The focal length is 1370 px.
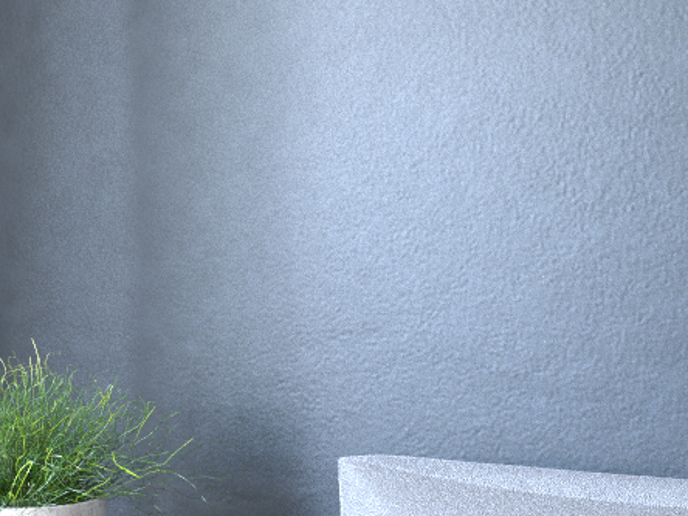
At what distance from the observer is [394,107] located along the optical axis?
7.32 feet

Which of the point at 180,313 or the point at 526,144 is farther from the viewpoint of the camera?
the point at 180,313

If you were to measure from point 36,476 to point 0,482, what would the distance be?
0.06 metres

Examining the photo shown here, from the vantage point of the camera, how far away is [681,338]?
6.69 ft

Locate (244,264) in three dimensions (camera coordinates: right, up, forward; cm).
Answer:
(-17, -1, 235)

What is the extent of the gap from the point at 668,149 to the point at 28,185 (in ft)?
3.86

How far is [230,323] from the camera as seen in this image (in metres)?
2.36

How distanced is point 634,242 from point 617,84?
0.24m

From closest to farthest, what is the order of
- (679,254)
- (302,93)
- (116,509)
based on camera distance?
1. (679,254)
2. (302,93)
3. (116,509)

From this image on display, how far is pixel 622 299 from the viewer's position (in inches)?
81.6

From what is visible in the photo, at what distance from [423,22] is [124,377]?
0.82 meters

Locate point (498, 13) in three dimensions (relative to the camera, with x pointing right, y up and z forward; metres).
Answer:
(0.24, 0.38, 2.16)

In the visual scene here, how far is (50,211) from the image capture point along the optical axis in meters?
2.53

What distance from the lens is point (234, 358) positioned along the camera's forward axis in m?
2.36

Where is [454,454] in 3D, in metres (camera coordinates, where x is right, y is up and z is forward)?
(0.18, -0.31, 2.19)

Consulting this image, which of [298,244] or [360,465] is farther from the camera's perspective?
[298,244]

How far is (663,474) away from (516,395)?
0.82 ft

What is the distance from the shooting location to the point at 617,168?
6.82 ft

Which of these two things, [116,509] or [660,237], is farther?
[116,509]

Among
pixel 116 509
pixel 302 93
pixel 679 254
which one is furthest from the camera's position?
pixel 116 509

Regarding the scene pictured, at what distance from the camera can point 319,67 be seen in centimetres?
229

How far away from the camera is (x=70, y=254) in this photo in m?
2.51

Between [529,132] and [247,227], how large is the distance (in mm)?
515
